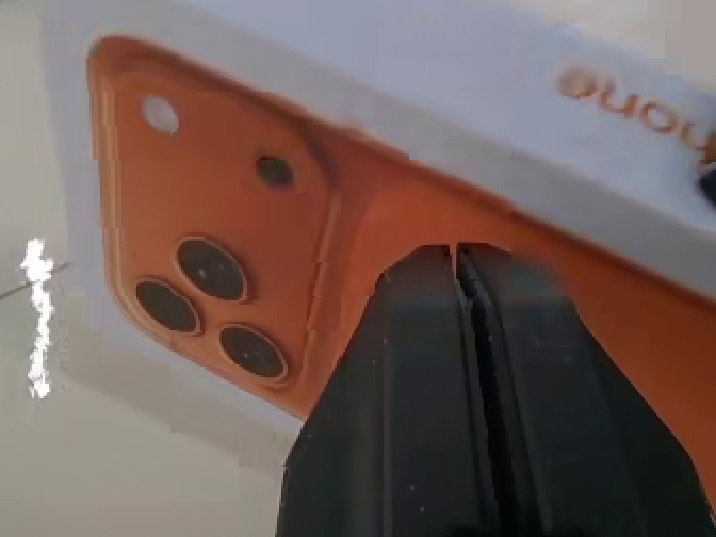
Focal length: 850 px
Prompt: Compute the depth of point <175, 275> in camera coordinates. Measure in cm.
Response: I'd estimate 15.1cm.

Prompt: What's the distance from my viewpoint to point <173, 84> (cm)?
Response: Depth: 12.4cm.

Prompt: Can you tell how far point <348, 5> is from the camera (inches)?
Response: 4.6in, roughly.

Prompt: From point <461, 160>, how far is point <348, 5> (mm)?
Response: Around 28mm.

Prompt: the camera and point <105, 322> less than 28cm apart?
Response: Yes

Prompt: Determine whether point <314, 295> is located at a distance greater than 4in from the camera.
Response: Yes

